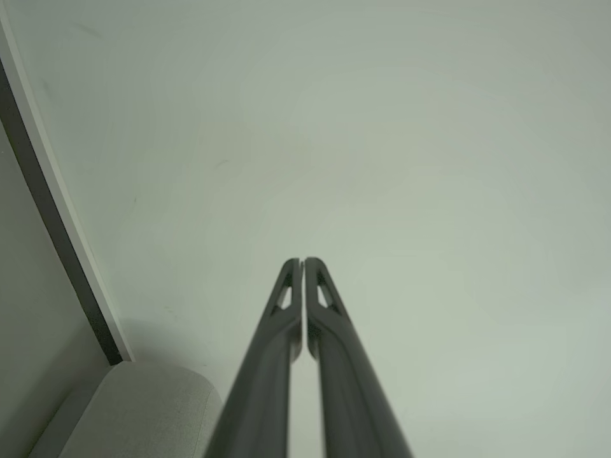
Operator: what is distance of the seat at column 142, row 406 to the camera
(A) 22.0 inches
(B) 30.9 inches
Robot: A
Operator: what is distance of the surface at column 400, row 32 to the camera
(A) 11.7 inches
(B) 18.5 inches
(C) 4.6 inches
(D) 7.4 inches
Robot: B
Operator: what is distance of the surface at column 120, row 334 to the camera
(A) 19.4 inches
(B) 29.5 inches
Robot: B
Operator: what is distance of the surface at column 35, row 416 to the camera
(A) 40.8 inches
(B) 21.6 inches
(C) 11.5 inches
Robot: B
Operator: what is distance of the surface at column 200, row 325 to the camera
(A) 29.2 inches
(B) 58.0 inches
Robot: A
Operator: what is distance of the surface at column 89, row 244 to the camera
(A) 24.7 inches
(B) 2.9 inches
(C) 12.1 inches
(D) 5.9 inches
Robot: A
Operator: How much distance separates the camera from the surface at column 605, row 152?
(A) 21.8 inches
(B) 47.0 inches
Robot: A
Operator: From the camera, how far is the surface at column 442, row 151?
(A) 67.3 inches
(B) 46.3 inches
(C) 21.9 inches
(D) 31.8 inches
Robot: C
